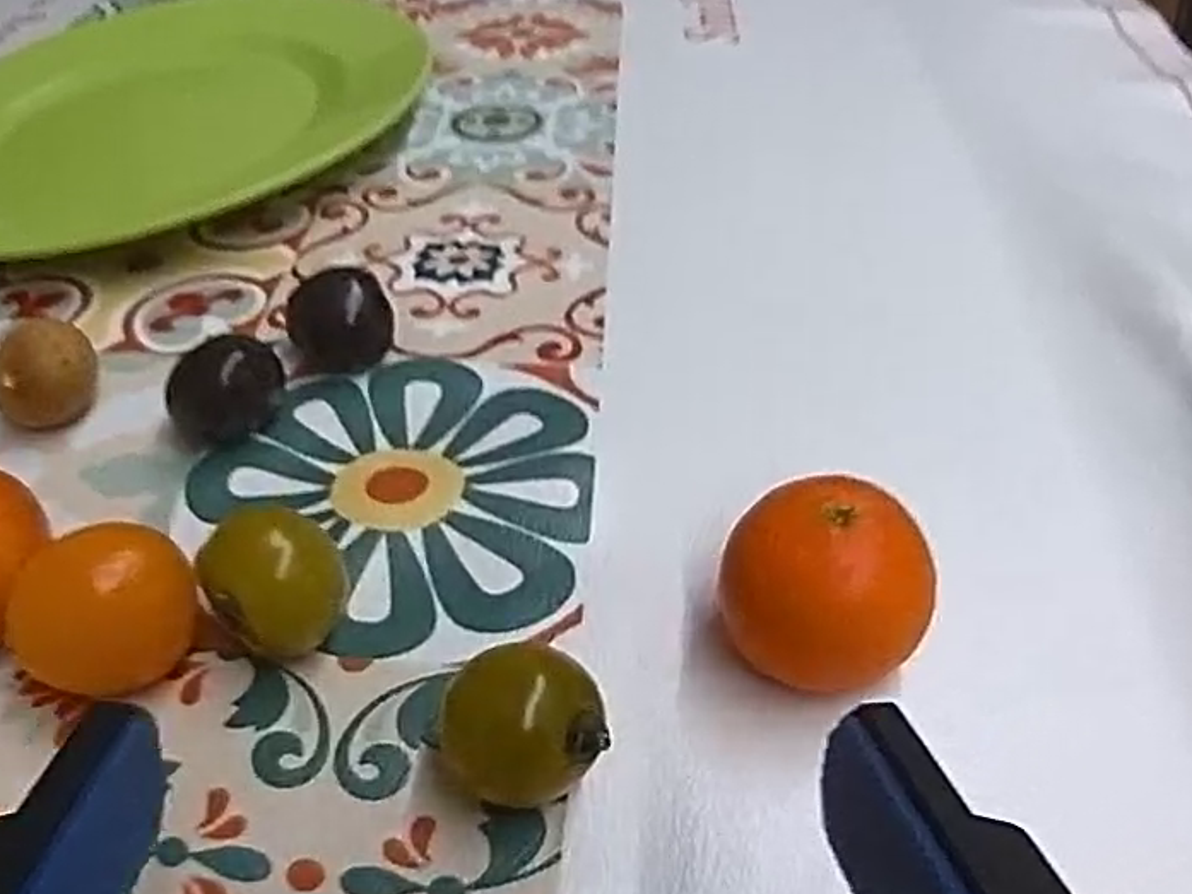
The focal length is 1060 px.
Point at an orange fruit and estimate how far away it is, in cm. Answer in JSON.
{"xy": [823, 590], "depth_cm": 17.2}
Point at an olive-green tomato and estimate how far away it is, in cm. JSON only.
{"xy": [272, 575], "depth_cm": 18.9}
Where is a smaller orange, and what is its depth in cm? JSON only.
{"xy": [101, 605], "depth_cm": 18.2}
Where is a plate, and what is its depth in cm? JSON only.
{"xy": [178, 111], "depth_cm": 38.7}
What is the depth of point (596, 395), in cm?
25.4
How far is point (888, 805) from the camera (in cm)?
9.5
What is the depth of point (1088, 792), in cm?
16.4
